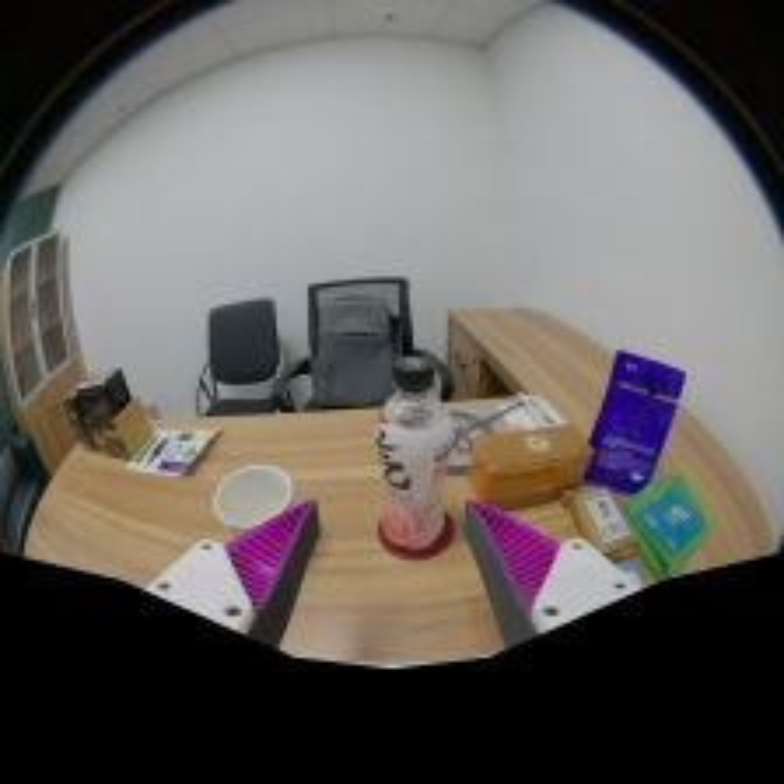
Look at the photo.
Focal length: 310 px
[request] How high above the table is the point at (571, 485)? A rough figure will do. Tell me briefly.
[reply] It's 1 inch up.
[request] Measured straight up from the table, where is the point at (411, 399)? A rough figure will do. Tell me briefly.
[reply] It's 7 inches up.
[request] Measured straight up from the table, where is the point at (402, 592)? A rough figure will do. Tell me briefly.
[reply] Its height is 0 inches.
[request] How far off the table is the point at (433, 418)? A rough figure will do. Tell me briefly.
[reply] It's 7 inches up.
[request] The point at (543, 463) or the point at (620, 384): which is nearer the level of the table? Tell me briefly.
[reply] The point at (543, 463) is lower.
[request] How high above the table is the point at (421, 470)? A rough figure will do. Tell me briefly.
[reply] Its height is 5 inches.
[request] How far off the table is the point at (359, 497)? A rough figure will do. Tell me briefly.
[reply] Its height is 0 inches.
